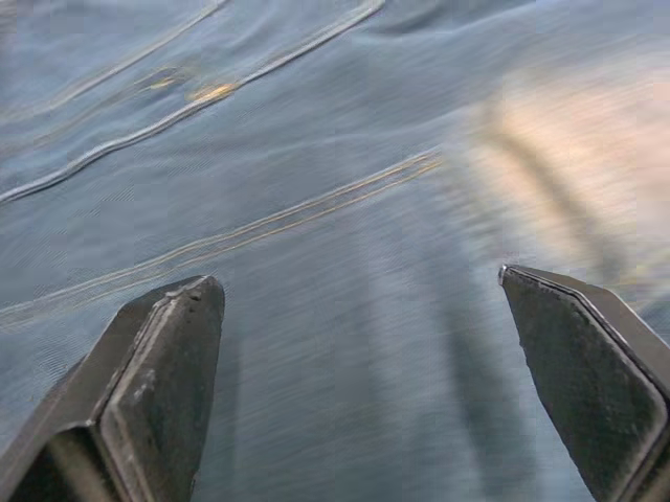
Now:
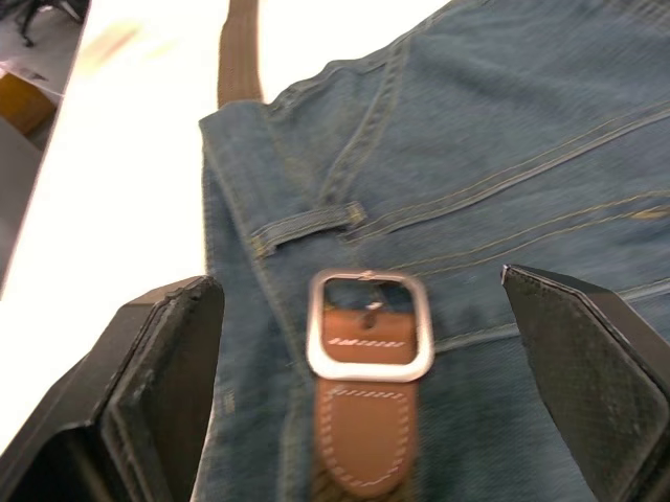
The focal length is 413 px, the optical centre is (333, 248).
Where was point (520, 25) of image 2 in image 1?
out of view
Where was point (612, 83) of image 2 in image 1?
out of view
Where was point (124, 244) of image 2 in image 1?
out of view
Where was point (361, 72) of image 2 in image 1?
out of view
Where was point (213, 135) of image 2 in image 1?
out of view
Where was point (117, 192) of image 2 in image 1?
out of view
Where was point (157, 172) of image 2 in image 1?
out of view
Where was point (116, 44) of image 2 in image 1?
out of view
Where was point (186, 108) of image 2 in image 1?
out of view
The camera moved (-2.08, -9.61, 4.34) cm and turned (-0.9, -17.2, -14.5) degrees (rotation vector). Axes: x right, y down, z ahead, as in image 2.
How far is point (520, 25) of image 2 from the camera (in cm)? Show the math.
Same point in image 1: out of view, so can't triangulate
Depth by eye ≈ 23.5 cm
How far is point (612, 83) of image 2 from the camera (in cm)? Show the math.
Same point in image 1: out of view, so can't triangulate
Depth by eye ≈ 19.6 cm
